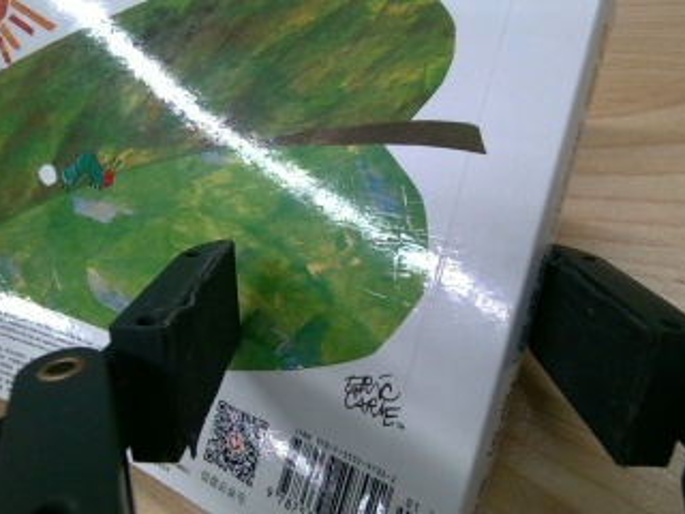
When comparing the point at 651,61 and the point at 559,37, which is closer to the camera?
the point at 559,37

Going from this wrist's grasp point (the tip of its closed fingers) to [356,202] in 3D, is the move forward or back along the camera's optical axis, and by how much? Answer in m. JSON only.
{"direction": "back", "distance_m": 0.026}

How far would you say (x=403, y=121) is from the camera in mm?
86

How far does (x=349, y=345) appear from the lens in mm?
83

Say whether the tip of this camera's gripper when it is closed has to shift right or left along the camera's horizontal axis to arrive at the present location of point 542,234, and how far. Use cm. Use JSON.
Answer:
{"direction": "right", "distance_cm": 2.3}

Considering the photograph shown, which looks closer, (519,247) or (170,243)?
(519,247)

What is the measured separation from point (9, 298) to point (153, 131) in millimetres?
63

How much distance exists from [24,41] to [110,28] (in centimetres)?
4.1

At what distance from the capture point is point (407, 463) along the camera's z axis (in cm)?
7.7

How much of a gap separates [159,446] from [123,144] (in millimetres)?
72

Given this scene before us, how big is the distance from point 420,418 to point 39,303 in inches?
3.66

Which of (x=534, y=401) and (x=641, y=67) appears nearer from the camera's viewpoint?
(x=534, y=401)

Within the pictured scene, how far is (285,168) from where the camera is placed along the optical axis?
0.307ft

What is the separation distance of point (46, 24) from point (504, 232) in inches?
5.18

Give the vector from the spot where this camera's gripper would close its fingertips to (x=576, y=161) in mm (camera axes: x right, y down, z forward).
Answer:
(60, -35, 25)

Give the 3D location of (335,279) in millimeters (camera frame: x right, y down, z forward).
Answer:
(-1, 4, 86)

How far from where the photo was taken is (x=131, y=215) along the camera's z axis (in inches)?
4.10

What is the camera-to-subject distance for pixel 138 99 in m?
0.107

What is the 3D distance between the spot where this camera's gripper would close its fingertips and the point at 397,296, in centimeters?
3.1

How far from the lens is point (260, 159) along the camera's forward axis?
0.096 m

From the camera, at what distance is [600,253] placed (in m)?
0.120

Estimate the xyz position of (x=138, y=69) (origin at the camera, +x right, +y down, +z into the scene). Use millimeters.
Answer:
(-47, -43, 107)

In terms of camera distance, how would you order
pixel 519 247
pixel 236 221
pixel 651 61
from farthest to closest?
pixel 651 61
pixel 236 221
pixel 519 247

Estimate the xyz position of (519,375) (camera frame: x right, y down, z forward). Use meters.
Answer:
(0.043, 0.029, 0.111)

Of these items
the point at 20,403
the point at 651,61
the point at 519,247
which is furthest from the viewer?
the point at 651,61

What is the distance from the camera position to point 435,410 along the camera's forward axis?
7.7 centimetres

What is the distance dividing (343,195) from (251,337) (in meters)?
0.032
